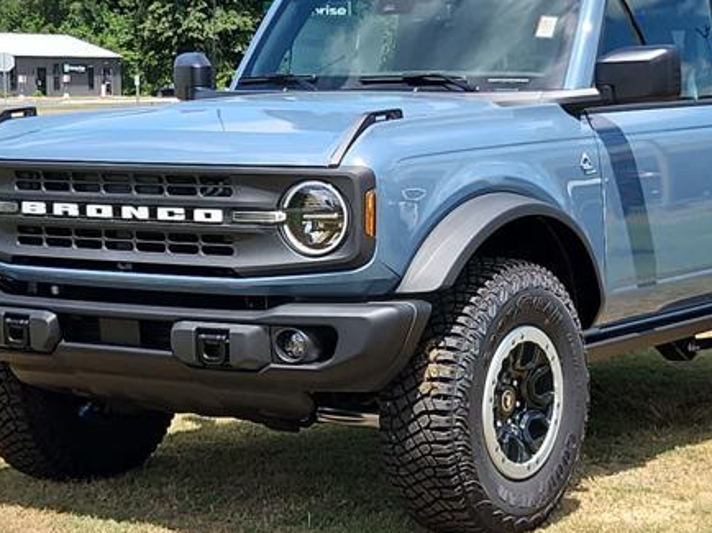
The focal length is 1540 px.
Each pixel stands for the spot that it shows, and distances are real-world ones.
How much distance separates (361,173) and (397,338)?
1.71 feet

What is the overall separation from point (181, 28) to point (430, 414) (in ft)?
241

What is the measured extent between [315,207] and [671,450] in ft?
8.43

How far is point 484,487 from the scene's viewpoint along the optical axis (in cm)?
497

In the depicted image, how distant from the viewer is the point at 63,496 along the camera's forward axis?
5864 mm

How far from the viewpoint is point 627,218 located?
5835 millimetres

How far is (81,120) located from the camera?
214 inches

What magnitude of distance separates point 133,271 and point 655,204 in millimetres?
2142

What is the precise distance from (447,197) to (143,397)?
4.01ft

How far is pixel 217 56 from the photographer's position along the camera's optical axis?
76191mm

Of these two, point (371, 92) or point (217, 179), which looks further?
point (371, 92)

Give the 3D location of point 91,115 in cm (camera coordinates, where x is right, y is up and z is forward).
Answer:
(-94, 54, 554)

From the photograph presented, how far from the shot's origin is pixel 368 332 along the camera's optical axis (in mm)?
4645

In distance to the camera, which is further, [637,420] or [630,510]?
[637,420]

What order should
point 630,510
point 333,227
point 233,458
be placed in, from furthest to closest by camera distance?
point 233,458
point 630,510
point 333,227

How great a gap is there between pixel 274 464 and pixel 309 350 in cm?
174

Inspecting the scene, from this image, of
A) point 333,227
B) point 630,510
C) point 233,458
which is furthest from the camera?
point 233,458

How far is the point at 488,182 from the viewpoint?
511 centimetres

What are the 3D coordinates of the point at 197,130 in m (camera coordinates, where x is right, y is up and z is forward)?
(-0.51, 0.44, 5.00)

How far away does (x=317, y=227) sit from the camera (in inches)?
185

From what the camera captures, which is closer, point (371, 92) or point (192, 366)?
point (192, 366)

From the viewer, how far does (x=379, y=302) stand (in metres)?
4.76

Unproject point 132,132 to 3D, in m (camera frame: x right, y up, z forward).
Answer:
(-0.74, 0.44, 5.10)
